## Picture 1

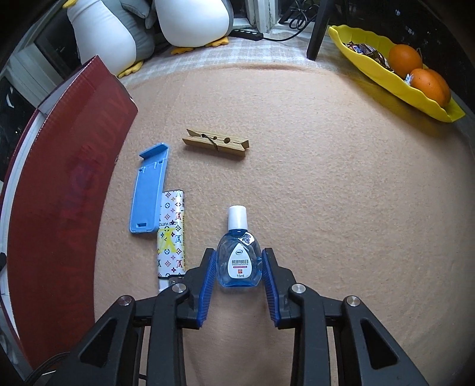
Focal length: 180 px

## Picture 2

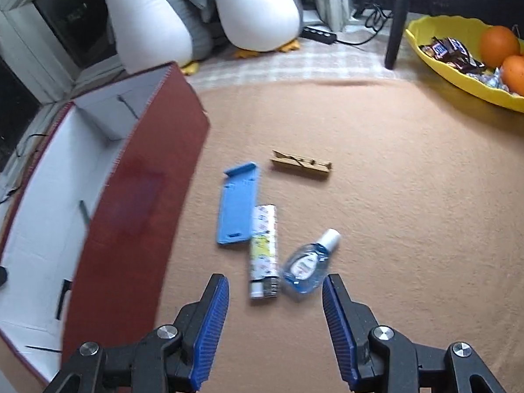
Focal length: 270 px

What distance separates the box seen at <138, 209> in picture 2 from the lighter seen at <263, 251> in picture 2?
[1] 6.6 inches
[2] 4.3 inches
[2] 4.3 inches
